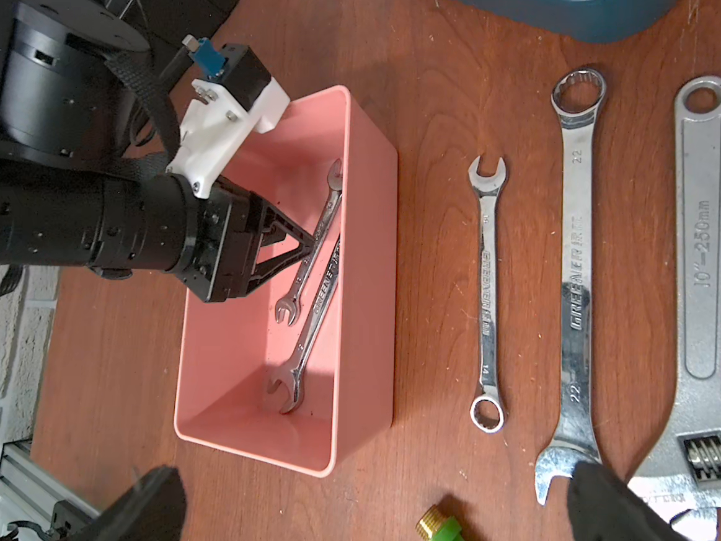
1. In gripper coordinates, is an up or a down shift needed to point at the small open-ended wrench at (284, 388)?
down
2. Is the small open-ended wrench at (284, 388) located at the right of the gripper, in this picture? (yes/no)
no
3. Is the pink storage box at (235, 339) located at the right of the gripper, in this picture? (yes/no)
no
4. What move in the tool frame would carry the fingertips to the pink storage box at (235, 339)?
13.4 cm left, then 13.9 cm down, then 23.7 cm forward
